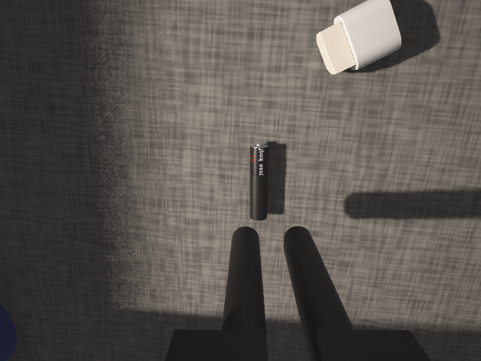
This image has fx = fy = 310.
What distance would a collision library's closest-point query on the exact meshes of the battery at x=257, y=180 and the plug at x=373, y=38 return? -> ~4.9 centimeters
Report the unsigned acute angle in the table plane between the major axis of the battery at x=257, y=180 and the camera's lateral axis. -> ~90°
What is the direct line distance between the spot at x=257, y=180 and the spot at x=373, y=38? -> ~8.9 centimeters
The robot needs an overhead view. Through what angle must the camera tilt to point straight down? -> ~19°
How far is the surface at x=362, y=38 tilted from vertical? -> ~90°
